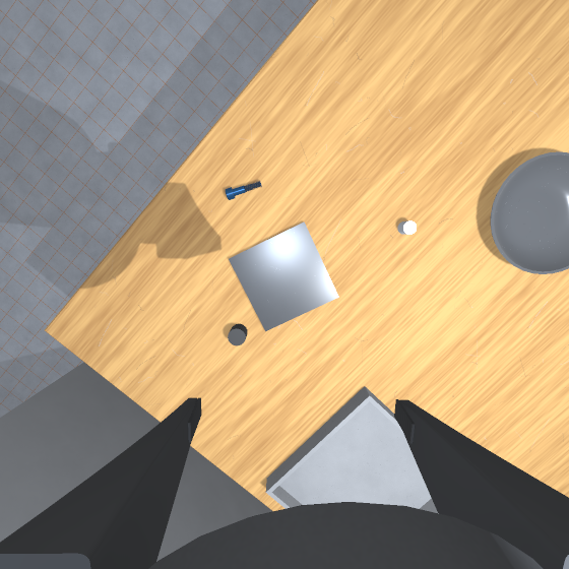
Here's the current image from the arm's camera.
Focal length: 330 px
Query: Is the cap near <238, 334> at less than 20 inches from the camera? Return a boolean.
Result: True
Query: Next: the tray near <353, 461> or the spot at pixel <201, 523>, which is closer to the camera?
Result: The tray near <353, 461>
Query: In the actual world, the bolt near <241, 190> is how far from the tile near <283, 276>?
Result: Roughly 4.1 inches
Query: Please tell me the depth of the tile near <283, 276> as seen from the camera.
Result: Roughly 14.5 inches
